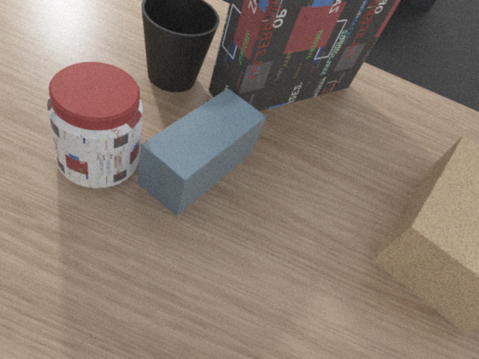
In this image, the depth of the cup at (175, 49) is roughly 0.432 m.
Ranking the block at (198, 150) and the jar at (95, 123) by depth, the farther comes out as the block.
The Euclidean distance from the block at (198, 150) to the jar at (95, 123) measures 0.093 m.
The depth of the surface at (20, 149) is 0.389 m.
The surface at (158, 121) sits 0.457 m from the camera.
The surface at (304, 71) lies at a distance from the cup at (175, 49) of about 0.161 m.
Between the surface at (393, 66) and the surface at (238, 87), the object deeper in the scene is the surface at (393, 66).
